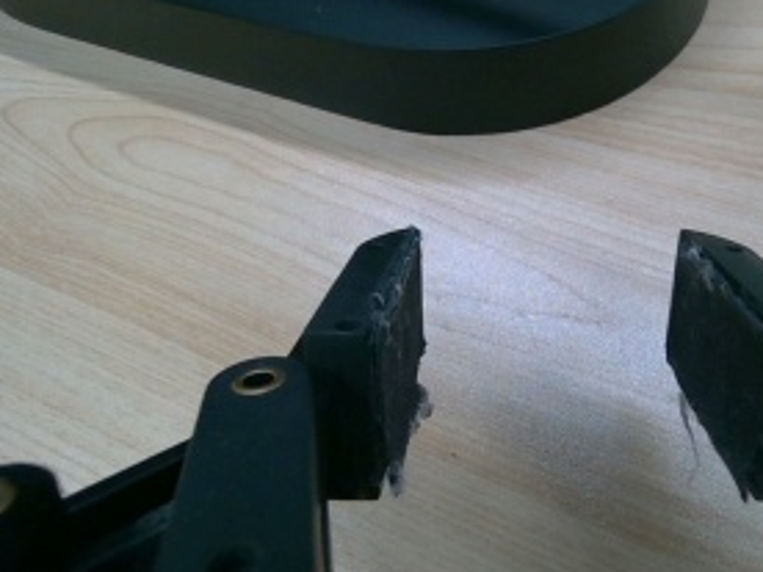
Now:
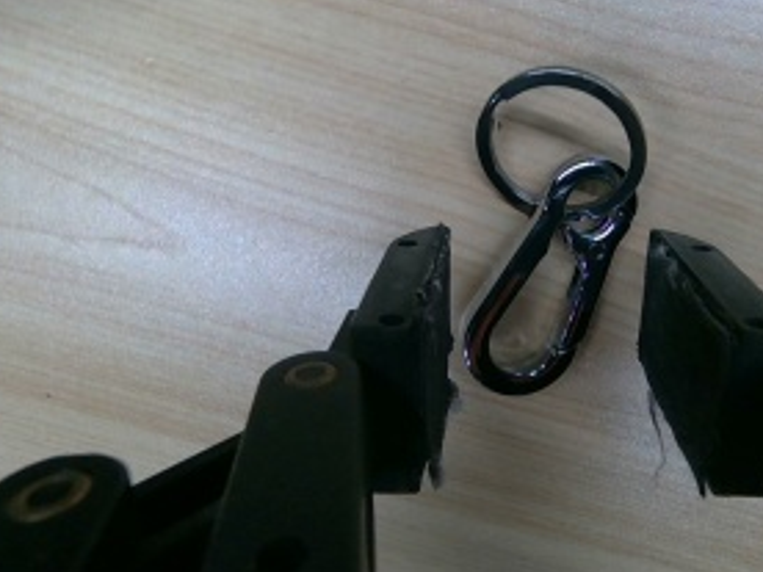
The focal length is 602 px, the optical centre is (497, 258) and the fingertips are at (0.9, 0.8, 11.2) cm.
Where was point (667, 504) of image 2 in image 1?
out of view
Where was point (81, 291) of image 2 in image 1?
[516, 356]
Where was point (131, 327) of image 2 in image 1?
[555, 391]
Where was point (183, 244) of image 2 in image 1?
[619, 322]
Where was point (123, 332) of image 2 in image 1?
[546, 396]
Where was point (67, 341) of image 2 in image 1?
[490, 400]
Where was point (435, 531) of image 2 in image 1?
out of view
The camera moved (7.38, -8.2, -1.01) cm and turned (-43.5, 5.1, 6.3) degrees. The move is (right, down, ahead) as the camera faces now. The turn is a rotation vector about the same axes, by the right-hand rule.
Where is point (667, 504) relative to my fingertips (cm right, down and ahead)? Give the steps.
Same point in image 1: out of view, so can't triangulate
Depth ~ 12.9 cm
Right of the camera = (x - centre x) * depth / focal length = (667 - 497) * 12.9 / 602 = 3.6 cm
Down from the camera = (y - centre y) * depth / focal length = (504 - 258) * 12.9 / 602 = 5.3 cm
Offset = (right, down, depth) - fingertips = (3.6, 5.3, 12.9) - (0.9, 0.8, 11.2) = (2.7, 4.5, 1.7) cm
Between the fingers? no
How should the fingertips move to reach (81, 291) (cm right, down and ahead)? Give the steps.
Same point in image 1: (516, 356)
Lens distortion: small
Without the rotation = (516, 356) rotated by (43.5, -5.1, -6.3) degrees = (441, -151)
Disparity in y = -151 - 291 = -442 px
Pixels from centre = -151 - 258 = -409 px
Depth = (focal length * move down - pixels from centre * move ahead) / disparity = (602 * (-8.2) - (-409) * (-1.01)) / (-442) = (-4936.4 - 413.09) / (-442) = -5349.49 / (-442) = 12.1 cm
Right of the camera = (x - centre x) * depth / focal length = (81 - 497) * 12.1 / 602 = -8.4 cm
Down from the camera = (y - centre y) * depth / focal length = (291 - 258) * 12.1 / 602 = 0.7 cm
Offset = (right, down, depth) - fingertips = (-8.4, 0.7, 12.1) - (0.9, 0.8, 11.2) = (-9.3, -0.1, 0.9) cm
Between the fingers? no
